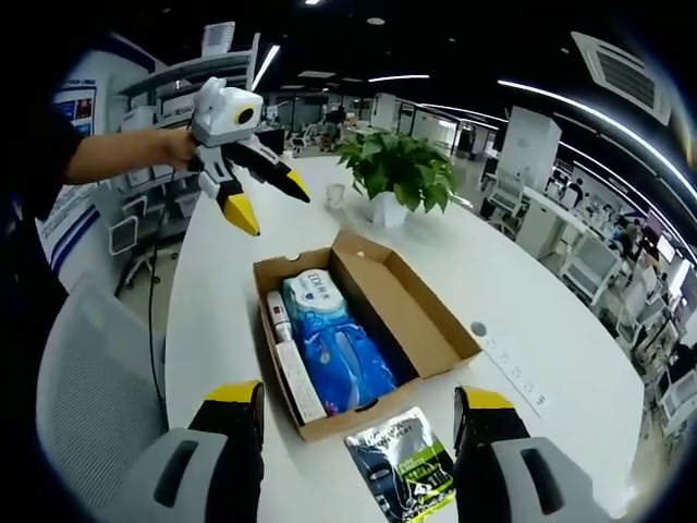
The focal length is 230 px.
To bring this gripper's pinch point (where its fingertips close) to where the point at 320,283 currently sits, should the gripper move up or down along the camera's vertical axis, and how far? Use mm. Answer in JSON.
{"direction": "up", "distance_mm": 48}

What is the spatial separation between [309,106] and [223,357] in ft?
22.916

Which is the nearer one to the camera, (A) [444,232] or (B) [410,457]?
(B) [410,457]

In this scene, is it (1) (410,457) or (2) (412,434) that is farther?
(2) (412,434)

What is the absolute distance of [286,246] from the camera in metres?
0.584

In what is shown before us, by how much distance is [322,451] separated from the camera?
237 mm

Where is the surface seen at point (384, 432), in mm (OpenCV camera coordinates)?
(36, 210, 267)

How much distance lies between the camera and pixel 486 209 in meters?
3.193

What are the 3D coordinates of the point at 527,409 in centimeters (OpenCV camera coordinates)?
(31.0, 23.7, 28.8)

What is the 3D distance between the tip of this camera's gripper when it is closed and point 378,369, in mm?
179

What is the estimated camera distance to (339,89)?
16.021 feet

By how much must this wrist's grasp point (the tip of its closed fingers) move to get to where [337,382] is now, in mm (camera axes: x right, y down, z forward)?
(-39, 75, 143)

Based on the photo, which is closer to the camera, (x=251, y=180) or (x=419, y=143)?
(x=419, y=143)

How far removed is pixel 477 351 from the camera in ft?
1.111

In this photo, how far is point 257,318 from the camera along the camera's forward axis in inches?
15.53

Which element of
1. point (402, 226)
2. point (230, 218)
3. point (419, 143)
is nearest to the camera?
point (230, 218)

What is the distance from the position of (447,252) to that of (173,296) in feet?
2.441

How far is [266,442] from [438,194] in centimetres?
67.2

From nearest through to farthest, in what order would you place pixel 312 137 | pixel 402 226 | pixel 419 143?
pixel 419 143, pixel 402 226, pixel 312 137

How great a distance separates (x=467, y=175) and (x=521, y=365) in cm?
553.8

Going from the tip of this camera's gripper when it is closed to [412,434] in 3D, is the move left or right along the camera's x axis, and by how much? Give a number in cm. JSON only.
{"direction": "right", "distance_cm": 6.3}

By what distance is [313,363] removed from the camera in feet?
0.987

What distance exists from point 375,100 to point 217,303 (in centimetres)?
701.9

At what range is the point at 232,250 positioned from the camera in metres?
0.549

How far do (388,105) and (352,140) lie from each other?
21.160 feet

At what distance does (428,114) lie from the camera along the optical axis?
4945 millimetres

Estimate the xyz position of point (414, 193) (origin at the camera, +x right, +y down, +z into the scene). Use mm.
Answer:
(155, -242, 600)
